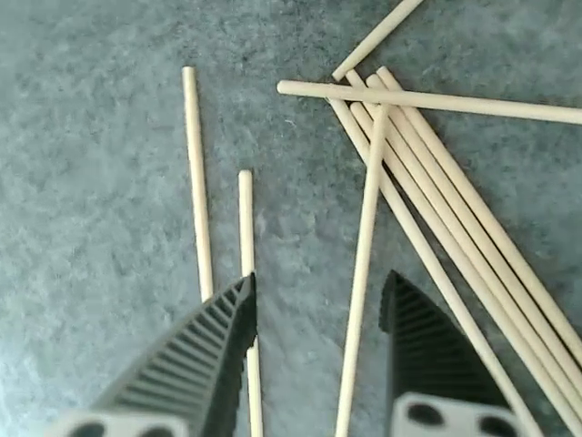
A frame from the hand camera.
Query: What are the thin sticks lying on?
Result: A grey mottled surface.
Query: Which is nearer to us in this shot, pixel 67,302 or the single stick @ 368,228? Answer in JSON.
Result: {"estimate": "single stick @ 368,228"}
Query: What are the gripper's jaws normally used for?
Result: They are used to grasp and hold objects.
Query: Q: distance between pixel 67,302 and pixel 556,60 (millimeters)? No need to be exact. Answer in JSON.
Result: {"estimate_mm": 249}
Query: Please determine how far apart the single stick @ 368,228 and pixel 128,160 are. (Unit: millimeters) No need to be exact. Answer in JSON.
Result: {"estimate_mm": 117}
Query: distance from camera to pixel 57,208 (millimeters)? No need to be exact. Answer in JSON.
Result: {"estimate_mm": 205}
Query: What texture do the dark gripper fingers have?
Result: They have rows of parallel ridges.
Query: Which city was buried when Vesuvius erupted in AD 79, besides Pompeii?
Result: Herculaneum was also buried by the eruption.
